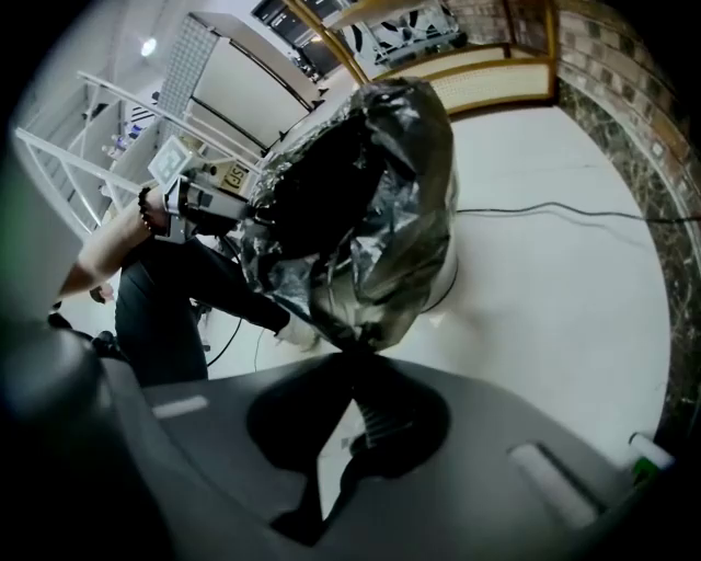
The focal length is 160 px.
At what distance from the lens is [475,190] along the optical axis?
32.7 cm

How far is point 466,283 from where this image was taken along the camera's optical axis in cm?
29.9

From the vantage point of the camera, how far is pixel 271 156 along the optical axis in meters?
1.162

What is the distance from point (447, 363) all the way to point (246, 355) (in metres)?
0.830

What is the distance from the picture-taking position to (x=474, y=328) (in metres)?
0.267

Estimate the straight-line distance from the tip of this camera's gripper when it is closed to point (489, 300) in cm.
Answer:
31.3

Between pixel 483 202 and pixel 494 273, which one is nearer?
pixel 494 273

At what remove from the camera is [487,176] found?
1.028ft

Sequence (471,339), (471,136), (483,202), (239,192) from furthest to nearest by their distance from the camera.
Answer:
(239,192), (471,136), (483,202), (471,339)

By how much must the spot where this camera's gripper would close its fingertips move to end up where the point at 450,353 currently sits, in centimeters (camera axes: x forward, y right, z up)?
(17.2, 19.9, -10.5)

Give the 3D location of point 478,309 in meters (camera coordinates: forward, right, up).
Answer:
(0.273, 0.243, -0.071)

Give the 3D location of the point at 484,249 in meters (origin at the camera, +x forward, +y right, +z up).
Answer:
(0.292, 0.277, 0.050)

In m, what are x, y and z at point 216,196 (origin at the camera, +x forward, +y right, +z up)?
(0.177, -0.188, 0.105)

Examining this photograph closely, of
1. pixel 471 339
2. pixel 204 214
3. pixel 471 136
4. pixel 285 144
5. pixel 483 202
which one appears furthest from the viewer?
pixel 285 144

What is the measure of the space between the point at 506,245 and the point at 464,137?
380 mm

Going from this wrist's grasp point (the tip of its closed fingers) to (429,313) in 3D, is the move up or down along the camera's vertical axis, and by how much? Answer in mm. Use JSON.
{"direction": "down", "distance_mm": 33}

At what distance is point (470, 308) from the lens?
0.282 m

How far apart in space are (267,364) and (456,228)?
2.529 feet

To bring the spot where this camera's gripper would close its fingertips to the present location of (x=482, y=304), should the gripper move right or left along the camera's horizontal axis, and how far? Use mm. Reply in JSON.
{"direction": "right", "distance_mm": 258}

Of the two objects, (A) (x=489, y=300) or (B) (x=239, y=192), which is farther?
(B) (x=239, y=192)

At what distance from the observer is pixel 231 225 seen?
0.765 ft

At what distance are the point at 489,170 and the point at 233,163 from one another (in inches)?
58.24

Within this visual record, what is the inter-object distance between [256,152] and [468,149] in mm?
2573

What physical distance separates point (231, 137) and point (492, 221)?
9.243 ft

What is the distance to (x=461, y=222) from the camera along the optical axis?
33.3cm

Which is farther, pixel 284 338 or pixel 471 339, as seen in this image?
pixel 284 338

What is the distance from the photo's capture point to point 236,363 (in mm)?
723
